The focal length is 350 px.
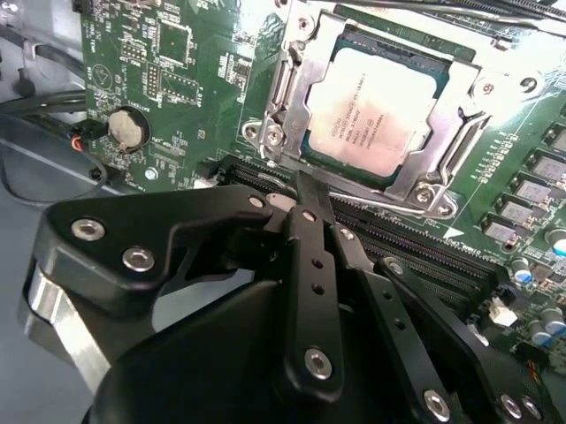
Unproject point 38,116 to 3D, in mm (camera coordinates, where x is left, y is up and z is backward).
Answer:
(159, 61, -226)

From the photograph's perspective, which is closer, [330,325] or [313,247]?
[330,325]

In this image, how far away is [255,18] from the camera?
0.462 ft

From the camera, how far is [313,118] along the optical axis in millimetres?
147

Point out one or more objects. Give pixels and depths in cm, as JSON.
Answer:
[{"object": "cpu", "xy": [377, 111], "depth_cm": 13.6}, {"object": "green motherboard", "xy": [178, 79], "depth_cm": 16.6}, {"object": "metal-framed socket", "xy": [292, 89], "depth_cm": 14.4}]

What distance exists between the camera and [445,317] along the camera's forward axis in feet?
0.340

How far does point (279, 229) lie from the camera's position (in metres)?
0.119

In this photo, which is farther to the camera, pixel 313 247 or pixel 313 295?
pixel 313 247

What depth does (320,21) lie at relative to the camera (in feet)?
0.422

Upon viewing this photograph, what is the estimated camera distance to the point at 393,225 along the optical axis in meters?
0.166

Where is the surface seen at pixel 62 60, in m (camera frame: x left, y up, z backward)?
(0.126, 0.086, -0.199)

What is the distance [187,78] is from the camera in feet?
0.538

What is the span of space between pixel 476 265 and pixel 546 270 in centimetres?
2.9

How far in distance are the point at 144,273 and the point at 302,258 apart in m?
0.042

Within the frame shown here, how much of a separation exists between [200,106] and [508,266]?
0.162 metres

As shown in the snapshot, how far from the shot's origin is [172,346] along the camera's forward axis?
2.48 inches

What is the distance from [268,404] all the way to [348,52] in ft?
0.389

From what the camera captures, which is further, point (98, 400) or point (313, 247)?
point (313, 247)
